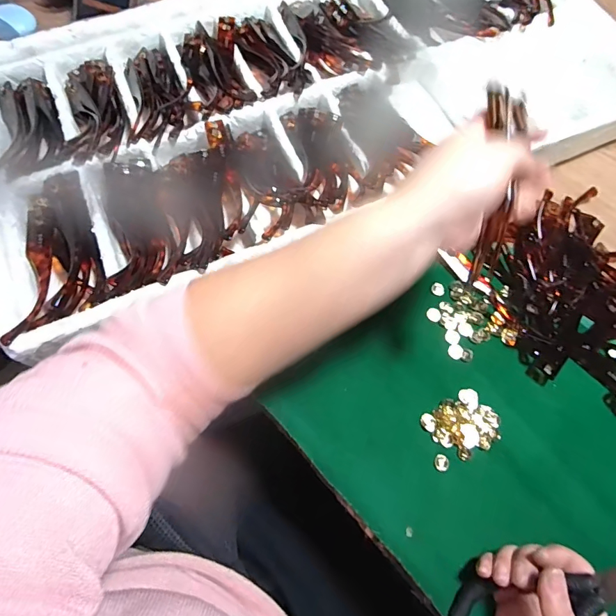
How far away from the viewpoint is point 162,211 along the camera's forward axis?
39.3cm

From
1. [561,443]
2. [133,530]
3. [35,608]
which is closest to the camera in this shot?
[35,608]

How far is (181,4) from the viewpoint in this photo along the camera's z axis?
470 millimetres

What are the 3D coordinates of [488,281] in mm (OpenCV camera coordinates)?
(183, -28, 413)

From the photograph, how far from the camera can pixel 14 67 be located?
1.474 ft

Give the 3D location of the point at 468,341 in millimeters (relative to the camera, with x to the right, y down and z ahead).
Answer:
(154, 31, 397)

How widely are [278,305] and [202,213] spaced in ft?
0.607

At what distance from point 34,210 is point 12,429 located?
0.900ft

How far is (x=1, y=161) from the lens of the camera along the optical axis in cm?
40.4

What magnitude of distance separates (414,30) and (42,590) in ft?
1.935

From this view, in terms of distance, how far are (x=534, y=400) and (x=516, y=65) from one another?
38.2 centimetres

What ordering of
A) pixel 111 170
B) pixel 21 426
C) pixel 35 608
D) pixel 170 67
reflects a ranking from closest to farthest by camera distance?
pixel 35 608 → pixel 21 426 → pixel 111 170 → pixel 170 67

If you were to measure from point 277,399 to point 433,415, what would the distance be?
0.139 metres

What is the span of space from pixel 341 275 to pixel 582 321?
302mm

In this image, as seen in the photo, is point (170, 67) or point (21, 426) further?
point (170, 67)

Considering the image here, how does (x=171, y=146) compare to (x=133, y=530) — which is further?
(x=171, y=146)

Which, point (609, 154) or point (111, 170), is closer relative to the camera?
point (111, 170)

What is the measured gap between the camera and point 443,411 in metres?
0.373

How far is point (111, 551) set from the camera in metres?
0.206

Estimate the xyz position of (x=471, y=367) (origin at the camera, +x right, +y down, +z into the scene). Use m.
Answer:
(0.154, 0.054, 0.388)

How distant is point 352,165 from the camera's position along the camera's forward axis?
0.420m

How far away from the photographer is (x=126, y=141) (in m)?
0.411

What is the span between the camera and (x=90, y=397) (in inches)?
8.66
